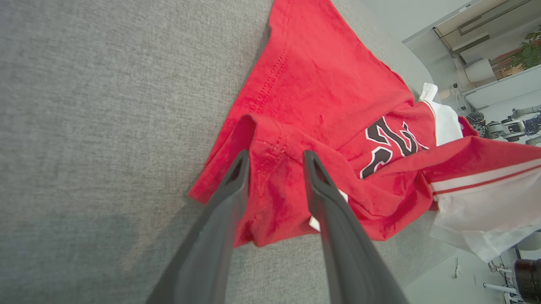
the depth at the surface at <58, 247>? Use inches. Format: JSON
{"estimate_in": 3}
Can you see whether the surface at <192, 207> or the surface at <97, 190> is farther from the camera? Format: JSON
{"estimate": "surface at <192, 207>"}
Estimate the real-world distance between the surface at <192, 207> and the surface at <142, 124>. Use inches. Format: JSON
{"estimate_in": 2}
Estimate the distance between the camera and the surface at <142, 124>. Use inches. Format: JSON
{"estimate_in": 4}
